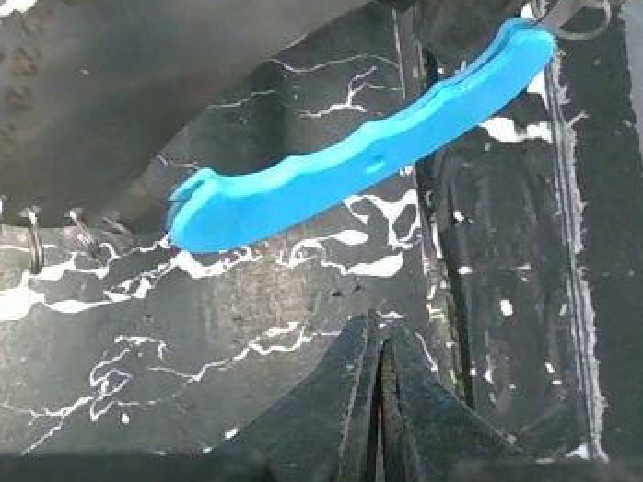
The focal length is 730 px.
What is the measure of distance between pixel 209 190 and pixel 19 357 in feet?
0.491

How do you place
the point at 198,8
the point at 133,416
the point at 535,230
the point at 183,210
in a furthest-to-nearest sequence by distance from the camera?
the point at 535,230
the point at 133,416
the point at 183,210
the point at 198,8

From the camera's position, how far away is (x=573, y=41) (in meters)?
0.373

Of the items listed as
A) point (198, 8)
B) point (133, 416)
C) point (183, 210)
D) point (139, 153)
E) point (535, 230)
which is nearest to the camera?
point (198, 8)

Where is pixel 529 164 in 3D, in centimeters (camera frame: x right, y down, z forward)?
(10.6, -3.9, 36.0)

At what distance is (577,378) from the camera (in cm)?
35.5

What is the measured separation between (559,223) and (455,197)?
0.059m

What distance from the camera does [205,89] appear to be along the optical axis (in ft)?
0.456

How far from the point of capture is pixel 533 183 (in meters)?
0.360

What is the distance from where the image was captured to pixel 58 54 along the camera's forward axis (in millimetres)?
116

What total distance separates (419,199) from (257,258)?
0.083m

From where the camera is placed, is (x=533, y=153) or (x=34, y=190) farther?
(x=533, y=153)

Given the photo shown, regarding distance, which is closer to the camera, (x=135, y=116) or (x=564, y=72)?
(x=135, y=116)

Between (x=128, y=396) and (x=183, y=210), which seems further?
(x=128, y=396)

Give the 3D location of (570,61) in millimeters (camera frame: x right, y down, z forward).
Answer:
(131, -95, 371)

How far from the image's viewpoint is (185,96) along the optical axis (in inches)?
5.44

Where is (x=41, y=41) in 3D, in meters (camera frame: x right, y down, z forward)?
(-0.042, -0.030, 0.113)

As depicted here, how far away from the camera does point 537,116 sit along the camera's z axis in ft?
1.193

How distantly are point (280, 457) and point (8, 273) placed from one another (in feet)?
0.769

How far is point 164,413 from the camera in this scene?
0.294 meters

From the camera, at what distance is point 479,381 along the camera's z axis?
0.341 m

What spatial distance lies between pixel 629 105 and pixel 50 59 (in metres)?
0.342
